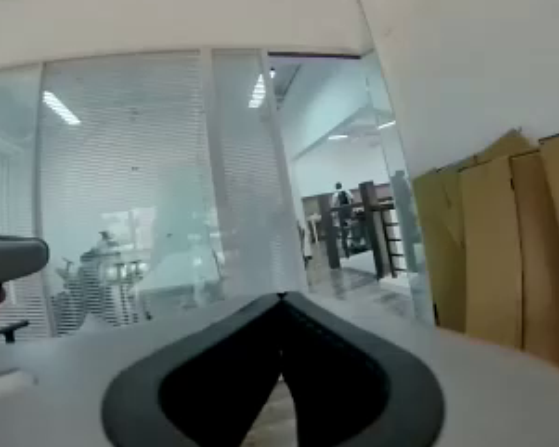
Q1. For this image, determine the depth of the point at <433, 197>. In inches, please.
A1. 66.1

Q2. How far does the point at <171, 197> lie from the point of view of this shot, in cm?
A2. 157.3

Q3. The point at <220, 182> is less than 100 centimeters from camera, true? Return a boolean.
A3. False

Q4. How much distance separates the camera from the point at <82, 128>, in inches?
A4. 55.4

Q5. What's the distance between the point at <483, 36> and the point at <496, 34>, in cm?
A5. 9.3

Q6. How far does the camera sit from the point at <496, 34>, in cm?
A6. 112.2

